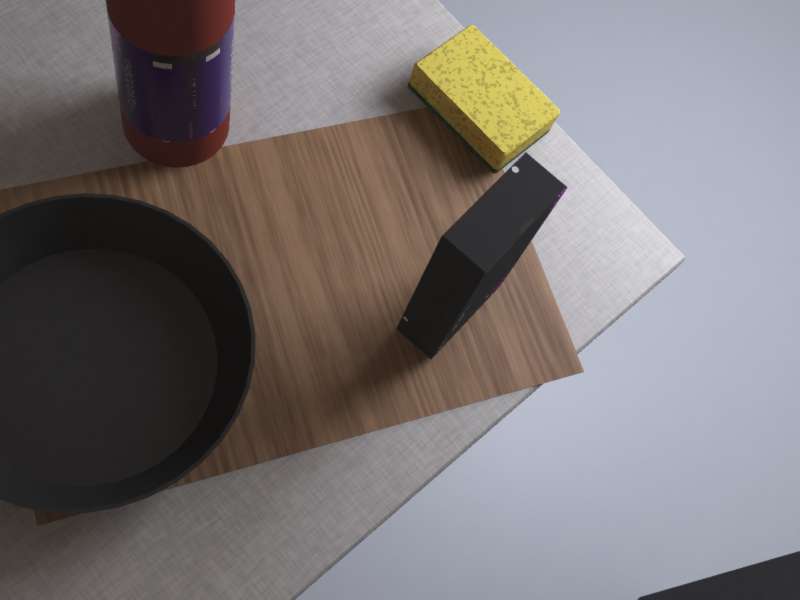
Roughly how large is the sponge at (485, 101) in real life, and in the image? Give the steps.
Physical span ≈ 11.8 cm
Opposite edges: (434, 50), (530, 146)
Span in pixels = √((530 - 434)² + (146 - 50)²) = 136 px
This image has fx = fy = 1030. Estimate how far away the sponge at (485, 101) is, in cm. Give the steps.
Distance from the camera = focal length · physical span / span in pixels = 1030 · 11.8 / 136 = 89.4 cm
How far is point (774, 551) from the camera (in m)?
1.50
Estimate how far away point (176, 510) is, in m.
0.74
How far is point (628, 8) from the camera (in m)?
1.84
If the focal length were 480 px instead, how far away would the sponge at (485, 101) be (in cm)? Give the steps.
Distance from the camera = focal length · physical span / span in pixels = 480 · 11.8 / 136 = 41.6 cm
